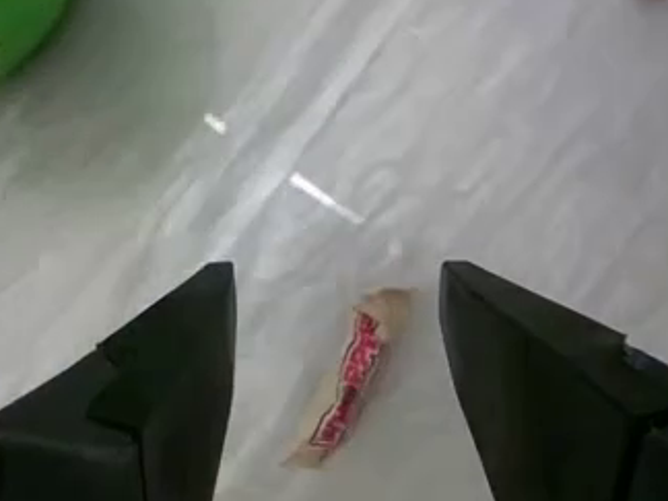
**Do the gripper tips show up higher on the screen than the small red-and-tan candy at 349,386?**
yes

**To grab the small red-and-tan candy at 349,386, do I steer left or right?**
right

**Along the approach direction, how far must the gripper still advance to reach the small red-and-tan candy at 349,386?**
92 mm

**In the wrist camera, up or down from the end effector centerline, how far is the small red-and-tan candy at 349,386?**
down 85 mm

